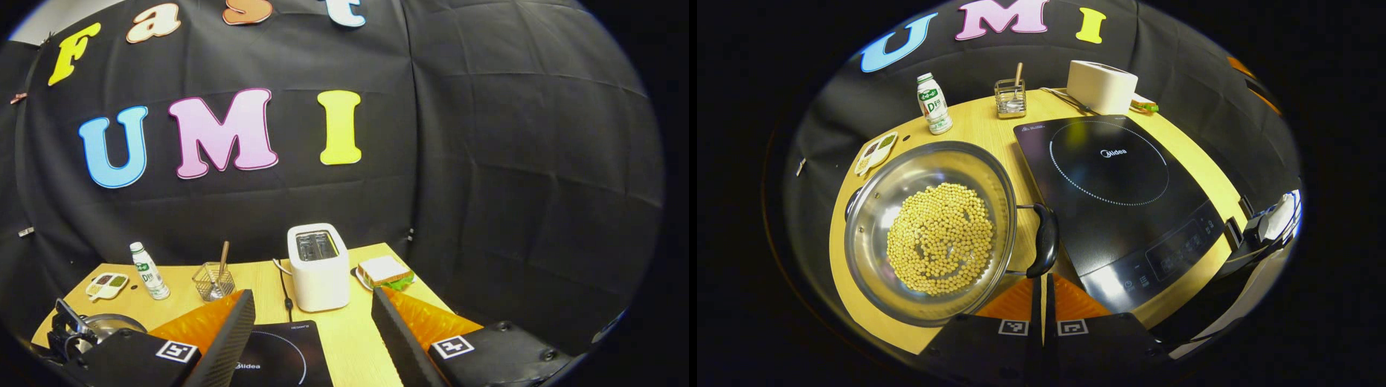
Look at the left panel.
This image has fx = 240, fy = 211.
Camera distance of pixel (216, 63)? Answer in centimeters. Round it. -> Pixel (216, 63) sits 66 centimeters from the camera.
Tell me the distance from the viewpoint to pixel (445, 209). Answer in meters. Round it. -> The range from the camera to pixel (445, 209) is 0.97 meters.
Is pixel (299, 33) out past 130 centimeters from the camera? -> no
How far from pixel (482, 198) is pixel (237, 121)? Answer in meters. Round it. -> From pixel (237, 121) to pixel (482, 198) it is 0.97 meters.
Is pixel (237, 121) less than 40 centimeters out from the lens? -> no
